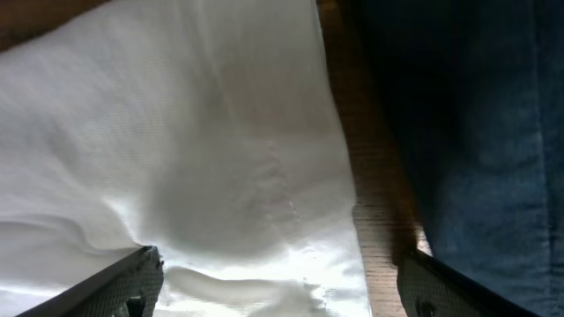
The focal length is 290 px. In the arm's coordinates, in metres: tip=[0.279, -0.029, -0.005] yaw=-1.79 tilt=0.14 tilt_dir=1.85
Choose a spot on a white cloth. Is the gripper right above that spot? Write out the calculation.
White cloth: pixel (203, 158)
Going straight down, the gripper lands at: (281, 244)
Offset right in the image ~ -0.025 m
Offset up in the image ~ 0.033 m
Image right, in the arm's axes = (cos(yaw), sin(yaw)) = (cos(-1.79), sin(-1.79)) = (-0.217, -0.976)
Image up, in the arm's axes = (-sin(yaw), cos(yaw)) = (0.976, -0.217)
Move = offset right * image right + offset up * image up = -0.025 * (-0.217, -0.976) + 0.033 * (0.976, -0.217) = (0.038, 0.017) m
New position = tip + move = (0.279, -0.029) + (0.038, 0.017) = (0.317, -0.012) m
Length of the move = sqrt(0.038**2 + 0.017**2) = 0.042 m
Lined up (within 0.02 m)? 0.042 >= 0.02, so no
